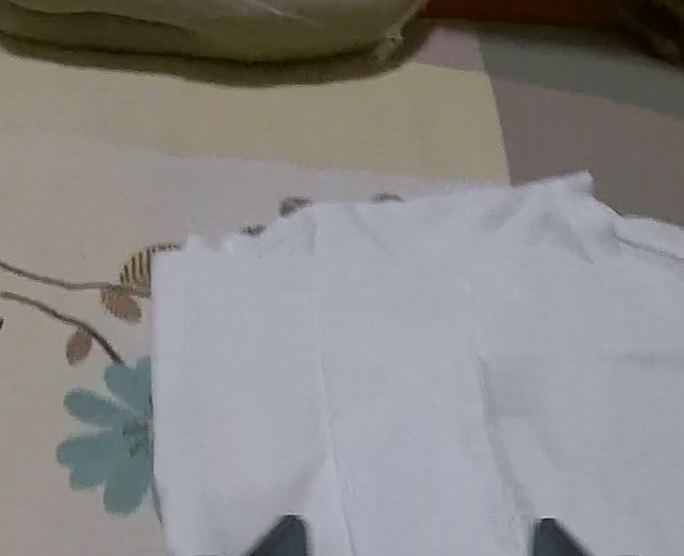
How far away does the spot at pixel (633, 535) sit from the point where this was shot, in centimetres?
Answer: 18.9 cm
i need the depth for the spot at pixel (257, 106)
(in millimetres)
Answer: 350 mm
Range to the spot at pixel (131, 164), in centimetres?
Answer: 30.2 cm
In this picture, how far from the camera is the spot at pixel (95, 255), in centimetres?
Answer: 25.9 cm
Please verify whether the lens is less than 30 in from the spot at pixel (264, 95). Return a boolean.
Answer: true
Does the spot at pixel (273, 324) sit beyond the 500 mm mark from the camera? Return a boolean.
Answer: false
